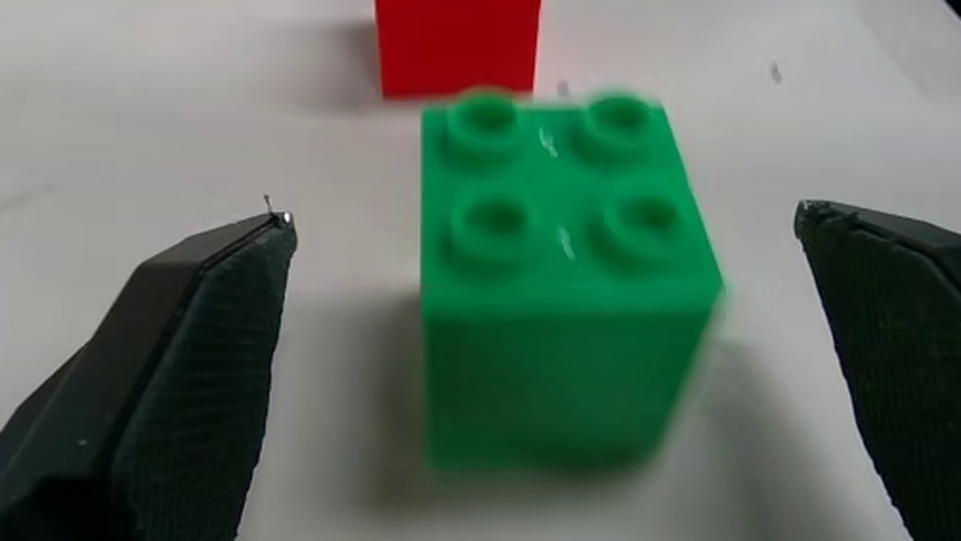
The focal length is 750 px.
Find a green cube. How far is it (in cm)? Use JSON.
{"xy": [572, 283], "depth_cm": 7.9}
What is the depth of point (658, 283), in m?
0.08
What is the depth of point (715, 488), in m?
0.10
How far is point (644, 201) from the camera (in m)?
0.09
